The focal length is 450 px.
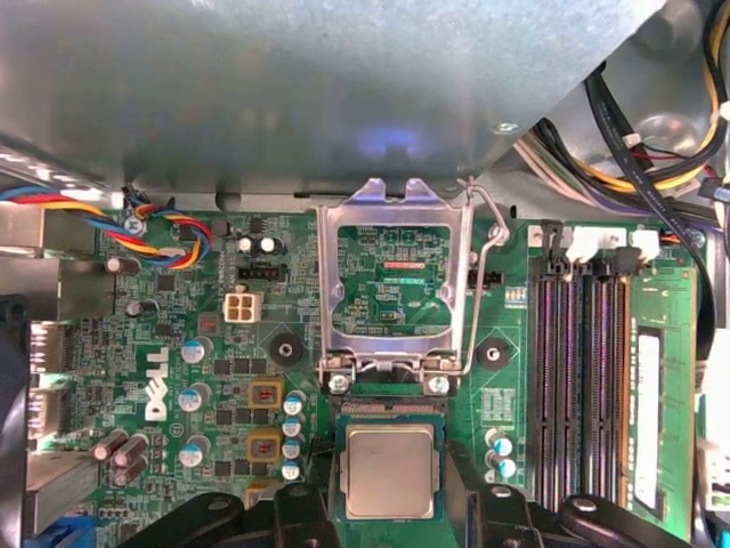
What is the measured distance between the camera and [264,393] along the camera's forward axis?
0.157 m

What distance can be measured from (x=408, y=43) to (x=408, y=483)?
0.137 metres

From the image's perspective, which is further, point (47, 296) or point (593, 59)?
point (47, 296)

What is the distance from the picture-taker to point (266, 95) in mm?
85

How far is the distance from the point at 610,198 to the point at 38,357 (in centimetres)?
21.0

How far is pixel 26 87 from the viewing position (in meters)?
0.084

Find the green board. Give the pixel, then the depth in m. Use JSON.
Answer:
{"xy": [496, 399], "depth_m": 0.165}

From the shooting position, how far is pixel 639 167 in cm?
15.4

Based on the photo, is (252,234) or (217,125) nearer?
(217,125)

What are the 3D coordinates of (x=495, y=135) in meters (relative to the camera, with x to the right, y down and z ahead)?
(0.030, -0.033, 0.104)

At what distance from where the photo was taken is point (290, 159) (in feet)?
0.416

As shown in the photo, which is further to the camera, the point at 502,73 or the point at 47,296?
the point at 47,296

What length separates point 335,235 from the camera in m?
0.145

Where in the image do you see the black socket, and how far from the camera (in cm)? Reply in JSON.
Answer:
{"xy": [387, 408], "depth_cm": 15.6}

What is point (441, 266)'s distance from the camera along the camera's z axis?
0.166m

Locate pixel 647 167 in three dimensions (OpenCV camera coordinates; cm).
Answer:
(10.8, -4.3, 17.2)

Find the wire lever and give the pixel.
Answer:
(476, 292)

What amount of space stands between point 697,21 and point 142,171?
0.220m

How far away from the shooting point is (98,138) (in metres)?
0.113

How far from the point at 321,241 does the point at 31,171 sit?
96 mm
